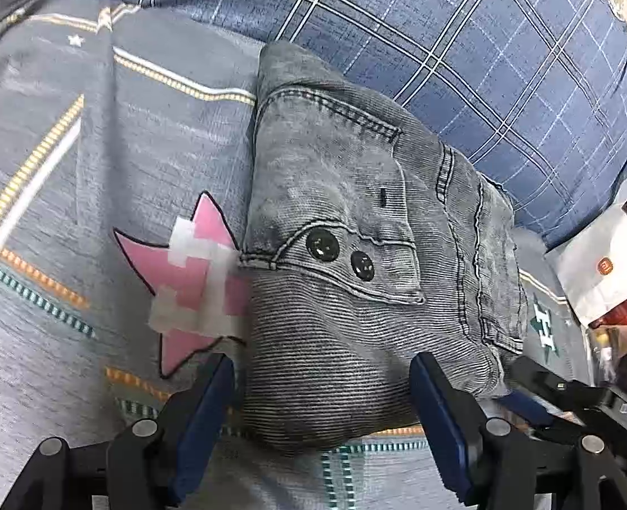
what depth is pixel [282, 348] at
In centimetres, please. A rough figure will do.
~12cm.
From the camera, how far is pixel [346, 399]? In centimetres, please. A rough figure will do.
~12cm.
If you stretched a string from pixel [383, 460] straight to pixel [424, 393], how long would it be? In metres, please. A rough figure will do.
~0.11m.
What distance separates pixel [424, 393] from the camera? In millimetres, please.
~99mm.
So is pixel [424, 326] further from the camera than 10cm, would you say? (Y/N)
Y.
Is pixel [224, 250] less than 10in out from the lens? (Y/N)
Y.
